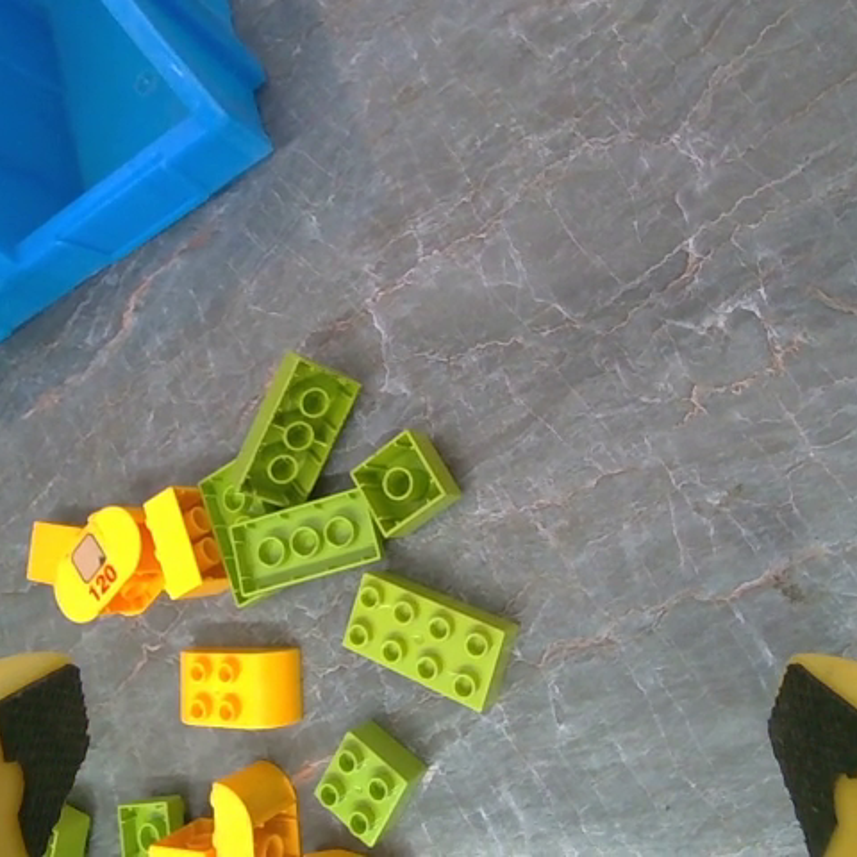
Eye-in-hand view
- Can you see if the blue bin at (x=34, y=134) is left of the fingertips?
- Yep.
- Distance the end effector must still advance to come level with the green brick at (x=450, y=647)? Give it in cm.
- 13.3 centimeters.
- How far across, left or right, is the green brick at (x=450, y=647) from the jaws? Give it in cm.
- Right by 0.9 centimeters.
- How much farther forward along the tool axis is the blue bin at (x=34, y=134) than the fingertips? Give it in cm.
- 35.8 centimeters.
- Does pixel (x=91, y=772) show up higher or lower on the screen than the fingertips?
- Lower.
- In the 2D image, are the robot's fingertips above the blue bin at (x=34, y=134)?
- Nope.
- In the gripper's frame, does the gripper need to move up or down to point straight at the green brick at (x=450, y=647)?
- Down.
